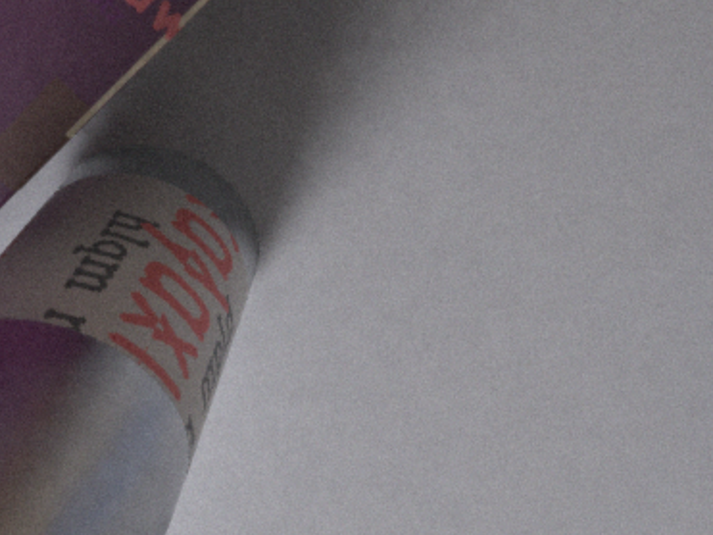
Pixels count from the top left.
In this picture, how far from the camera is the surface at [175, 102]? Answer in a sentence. From where the picture was taken, the surface at [175, 102] is about 17.9 cm away.
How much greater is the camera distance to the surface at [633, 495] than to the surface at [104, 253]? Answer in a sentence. Taking the surface at [104, 253] as the reference, the surface at [633, 495] is farther away by 8.0 cm.
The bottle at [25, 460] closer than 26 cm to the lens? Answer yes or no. Yes
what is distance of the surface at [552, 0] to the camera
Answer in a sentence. The surface at [552, 0] appears at a camera distance of 16.3 cm.
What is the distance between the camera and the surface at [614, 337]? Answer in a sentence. In this image, the depth of the surface at [614, 337] is roughly 20.0 cm.
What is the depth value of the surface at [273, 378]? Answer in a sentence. The distance between the camera and the surface at [273, 378] comes out to 21.4 cm.
